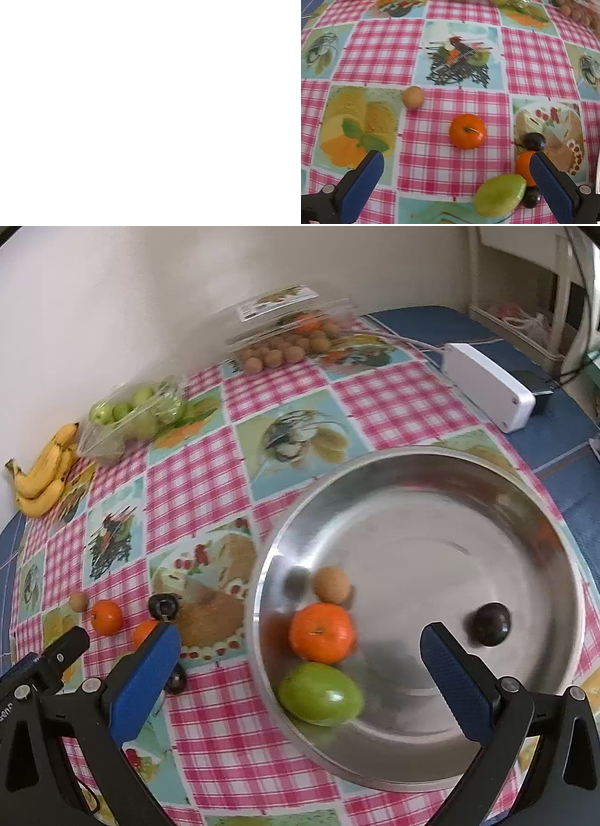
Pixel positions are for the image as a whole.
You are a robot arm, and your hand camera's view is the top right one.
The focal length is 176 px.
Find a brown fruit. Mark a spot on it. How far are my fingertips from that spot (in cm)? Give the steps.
Where the fingertips would meet: at (454, 145), depth ≈ 13.1 cm
Brown fruit: at (413, 97), depth ≈ 18.8 cm
Ahead = object depth - fingertip depth = 18.8 - 13.1 = 5.7 cm
Right of the fingertips ≈ -4.6 cm
Down from the fingertips ≈ -3.8 cm
Total distance = sqrt(ahead^2 + right^2 + down^2) = sqrt(5.7^2 + (-4.6)^2 + (-3.8)^2) = 8.3 cm
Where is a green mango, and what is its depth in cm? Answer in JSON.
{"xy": [499, 195], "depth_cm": 13.7}
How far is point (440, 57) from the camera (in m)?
0.237
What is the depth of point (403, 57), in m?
0.233
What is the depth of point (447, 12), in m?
0.276
